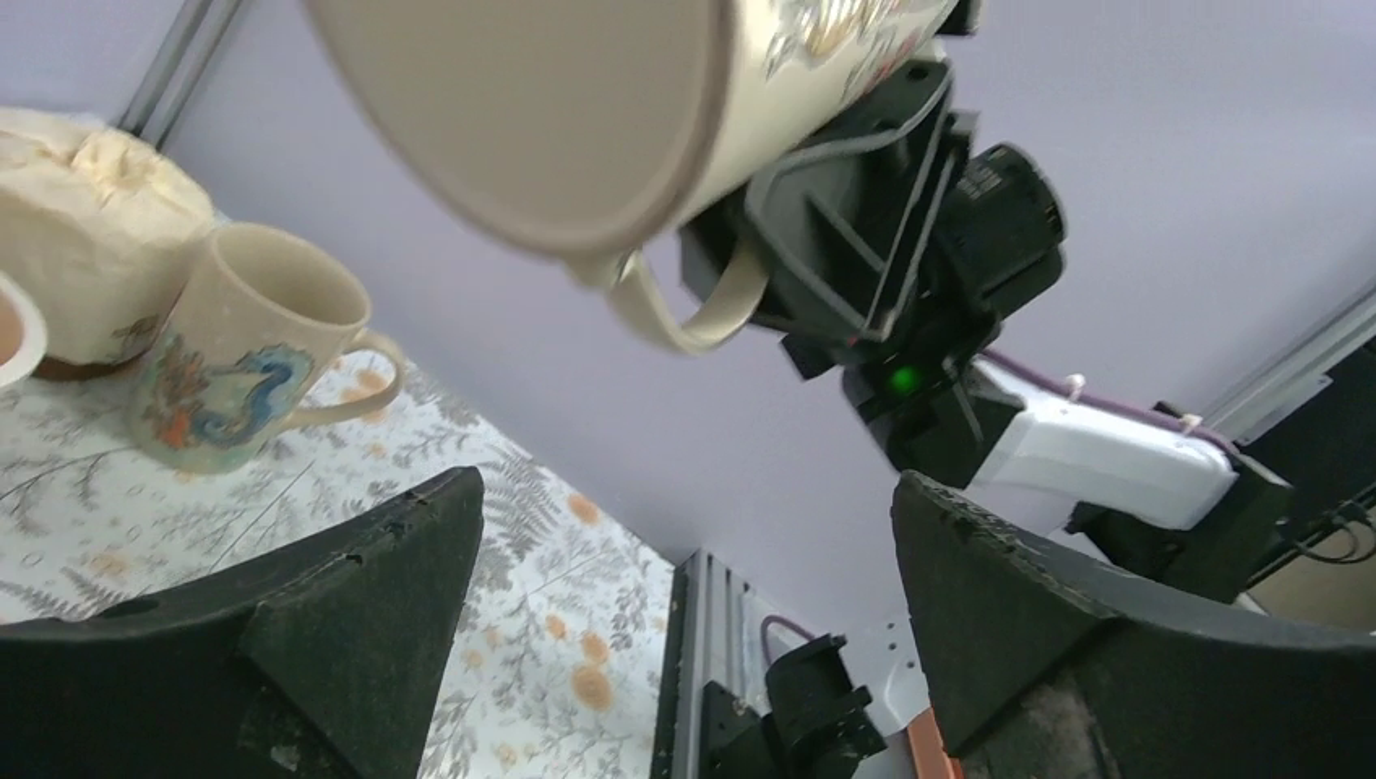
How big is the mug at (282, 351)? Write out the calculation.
Real size ≈ 15.3 cm
Endpoints: (227, 471), (328, 254)
Size in pixels = √((328 − 227)² + (471 − 254)²) = 239 px
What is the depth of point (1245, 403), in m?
0.753
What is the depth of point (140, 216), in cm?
39.0
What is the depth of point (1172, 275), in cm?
71.3
